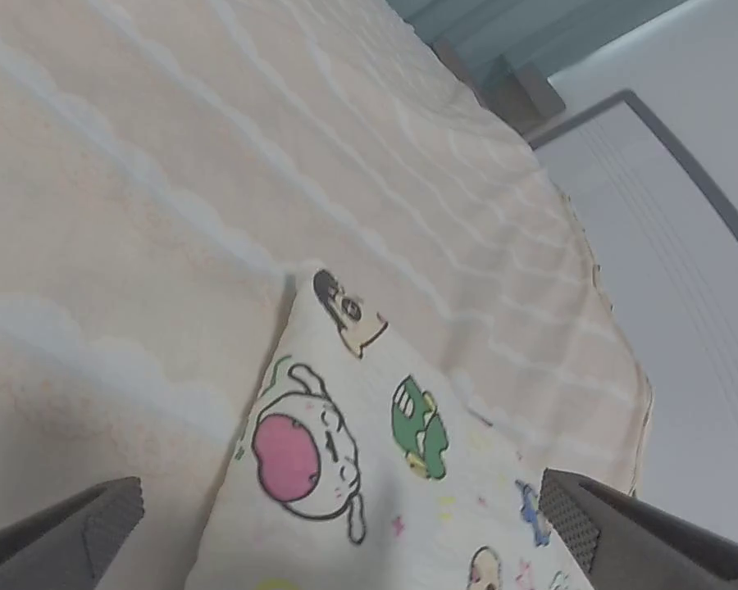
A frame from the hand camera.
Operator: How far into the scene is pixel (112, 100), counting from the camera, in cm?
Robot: Its depth is about 14.6 cm.
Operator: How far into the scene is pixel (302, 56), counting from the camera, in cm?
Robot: Its depth is about 31.0 cm.
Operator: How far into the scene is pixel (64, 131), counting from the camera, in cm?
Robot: Its depth is about 12.3 cm.
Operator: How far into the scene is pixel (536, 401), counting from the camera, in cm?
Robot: Its depth is about 39.0 cm.
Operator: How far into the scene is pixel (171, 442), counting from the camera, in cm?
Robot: Its depth is about 11.7 cm.
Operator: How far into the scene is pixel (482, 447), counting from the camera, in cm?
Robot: Its depth is about 21.6 cm.
